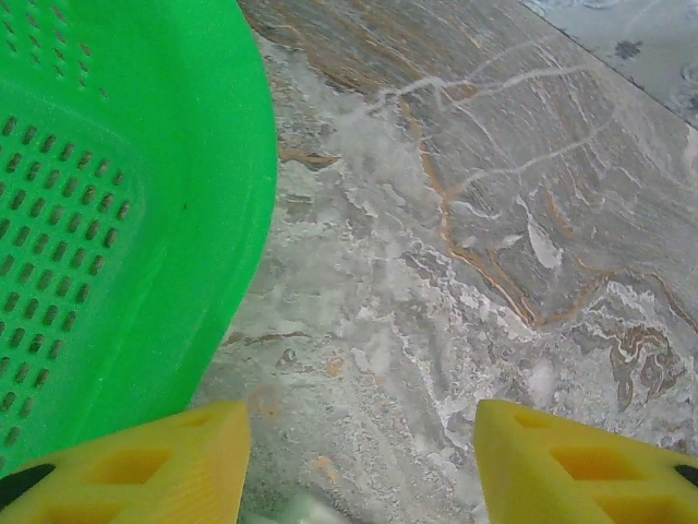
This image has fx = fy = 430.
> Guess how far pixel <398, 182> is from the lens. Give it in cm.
19.7 centimeters
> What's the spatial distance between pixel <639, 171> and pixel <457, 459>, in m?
0.181 meters
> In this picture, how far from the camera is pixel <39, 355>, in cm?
15.9 centimeters
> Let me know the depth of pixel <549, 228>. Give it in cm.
21.8 centimeters
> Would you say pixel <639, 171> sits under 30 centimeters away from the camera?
Yes
